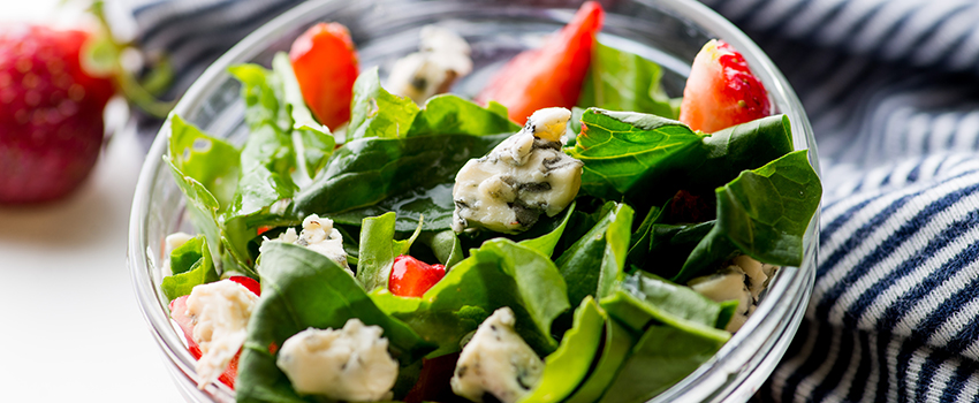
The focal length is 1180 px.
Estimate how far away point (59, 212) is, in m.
0.376
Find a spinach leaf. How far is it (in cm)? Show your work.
Position in the image: (393, 180)
Opposite edges: (291, 205), (508, 136)
Apparent size = √((508 − 291)² + (205 − 136)²) = 228 px
Real size ≈ 5.1 cm
Distance = focal length × real size ÷ apparent size = 1180 × 5.1 ÷ 228 = 26.4 cm
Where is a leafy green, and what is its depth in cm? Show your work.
Position in the image: (668, 154)
Opposite edges: (571, 154), (790, 147)
Apparent size = √((790 − 571)² + (154 − 147)²) = 219 px
Real size ≈ 4.6 cm
Distance = focal length × real size ÷ apparent size = 1180 × 4.6 ÷ 219 = 24.8 cm
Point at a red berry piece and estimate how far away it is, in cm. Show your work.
Position in the image: (326, 71)
Opposite edges: (320, 23), (334, 129)
Apparent size = √((334 − 320)² + (129 − 23)²) = 107 px
Real size ≈ 2.8 cm
Distance = focal length × real size ÷ apparent size = 1180 × 2.8 ÷ 107 = 30.9 cm
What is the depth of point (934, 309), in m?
0.266
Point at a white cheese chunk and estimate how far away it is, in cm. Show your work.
Position in the image: (518, 179)
Opposite edges: (454, 229), (570, 118)
Apparent size = √((570 − 454)² + (229 − 118)²) = 161 px
Real size ≈ 3.3 cm
Distance = focal length × real size ÷ apparent size = 1180 × 3.3 ÷ 161 = 24.2 cm
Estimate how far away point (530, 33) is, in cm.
36.0
